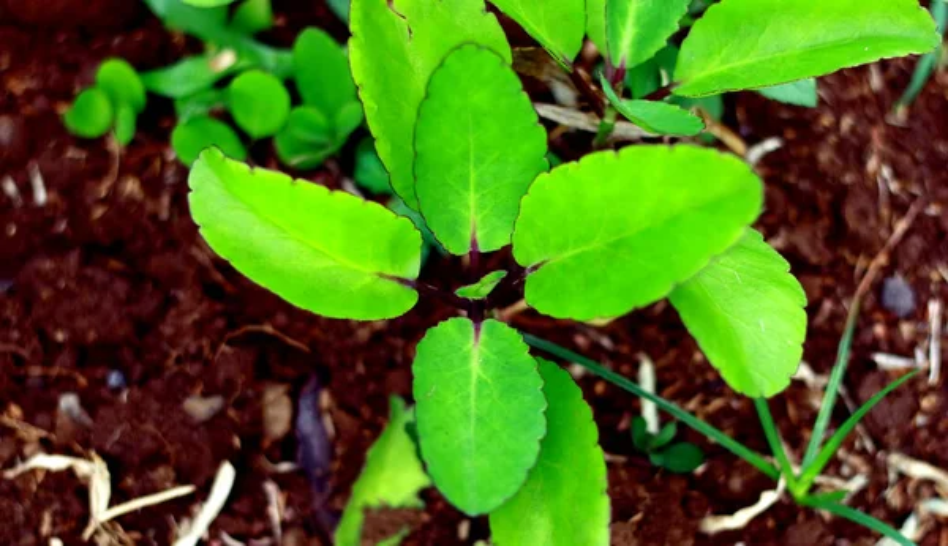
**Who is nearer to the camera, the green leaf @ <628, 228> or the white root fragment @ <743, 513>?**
The green leaf

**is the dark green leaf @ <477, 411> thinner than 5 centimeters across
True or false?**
True

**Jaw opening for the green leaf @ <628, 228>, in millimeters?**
44 millimeters

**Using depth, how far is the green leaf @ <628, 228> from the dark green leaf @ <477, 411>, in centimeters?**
7 centimeters

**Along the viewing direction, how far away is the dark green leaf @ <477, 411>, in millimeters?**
439 millimeters

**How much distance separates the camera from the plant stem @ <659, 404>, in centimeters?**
51 centimeters

